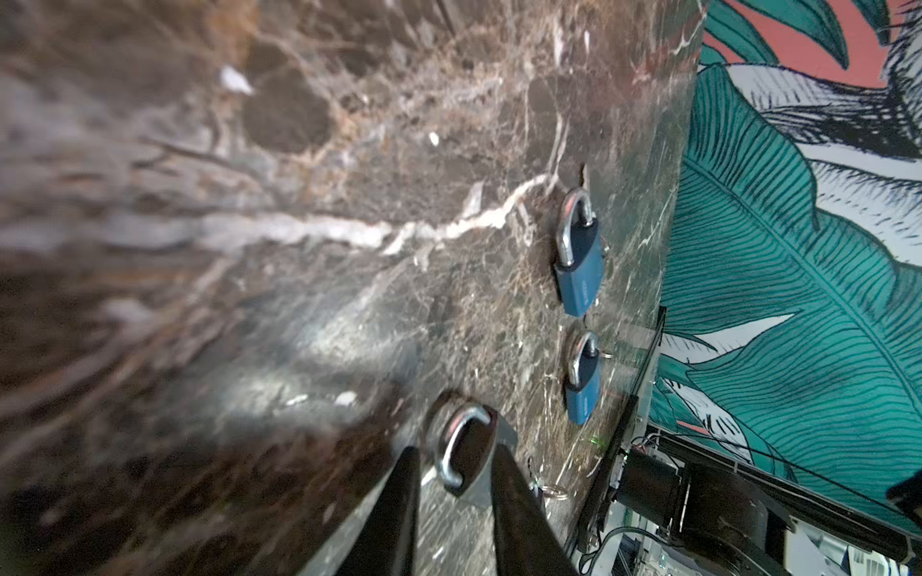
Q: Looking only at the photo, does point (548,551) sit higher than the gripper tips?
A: no
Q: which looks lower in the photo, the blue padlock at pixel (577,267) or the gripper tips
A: the gripper tips
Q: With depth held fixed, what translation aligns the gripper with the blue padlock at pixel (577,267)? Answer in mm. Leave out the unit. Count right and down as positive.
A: (+62, -22)
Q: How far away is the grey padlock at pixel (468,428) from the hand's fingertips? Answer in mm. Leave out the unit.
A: 28
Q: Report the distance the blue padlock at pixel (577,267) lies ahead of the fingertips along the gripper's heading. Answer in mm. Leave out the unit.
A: 79
